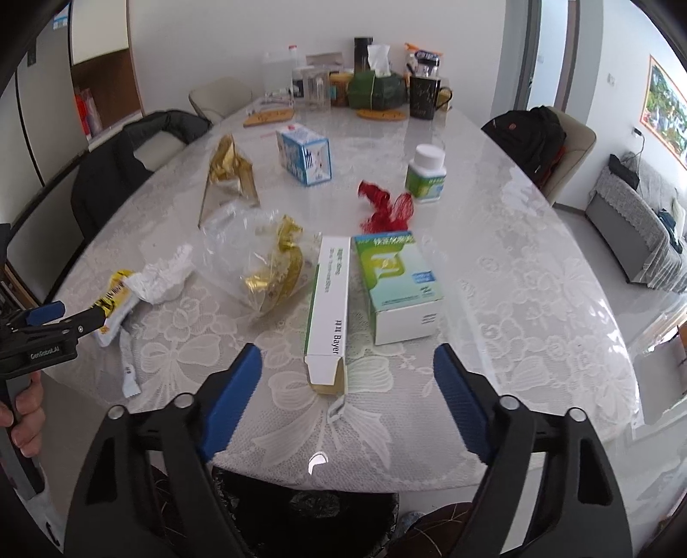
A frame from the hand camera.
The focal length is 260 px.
Q: What's the depth to the point at (290, 261)?
A: ~19.9 cm
Q: Please tell me the depth of the point at (222, 231) as seen from the camera.
A: ~17.7 cm
Q: Does the camera see the point at (335, 256) from a shorter distance than the point at (386, 208)? Answer yes or no.
A: yes
Q: Quick one: the point at (369, 197) nearer the lens than the point at (272, 280)? Answer yes or no.
A: no
Q: What's the camera depth reading for the point at (427, 149)?
A: ~28.4 cm
